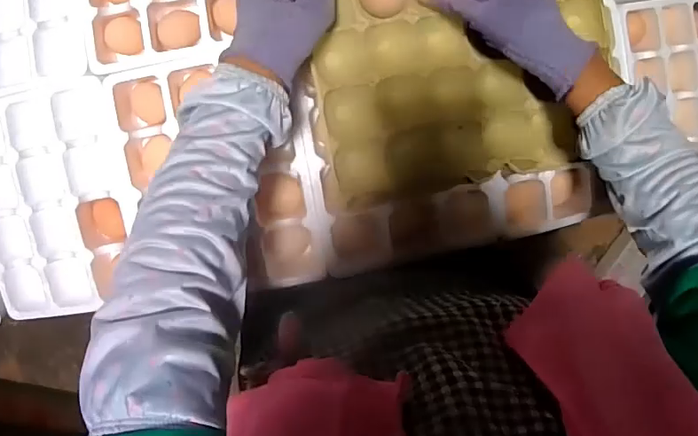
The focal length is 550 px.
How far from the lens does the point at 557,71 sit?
389 mm

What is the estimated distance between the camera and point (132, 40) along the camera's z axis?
19.84 inches

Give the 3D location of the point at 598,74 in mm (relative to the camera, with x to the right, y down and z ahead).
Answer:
(199, -108, 388)

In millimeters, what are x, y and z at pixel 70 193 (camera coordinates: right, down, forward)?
(-286, -18, 509)

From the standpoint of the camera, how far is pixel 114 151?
1.642 feet

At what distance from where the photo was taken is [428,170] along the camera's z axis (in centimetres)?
54.1

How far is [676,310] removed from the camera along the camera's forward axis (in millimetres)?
318

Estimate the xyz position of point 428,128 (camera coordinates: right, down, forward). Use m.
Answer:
(0.078, -0.086, 0.525)

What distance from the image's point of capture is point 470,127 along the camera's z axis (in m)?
0.52

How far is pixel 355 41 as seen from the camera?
47.2 centimetres

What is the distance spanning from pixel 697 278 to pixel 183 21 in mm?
507

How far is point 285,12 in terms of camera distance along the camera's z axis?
0.38 m

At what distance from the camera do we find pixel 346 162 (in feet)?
1.69
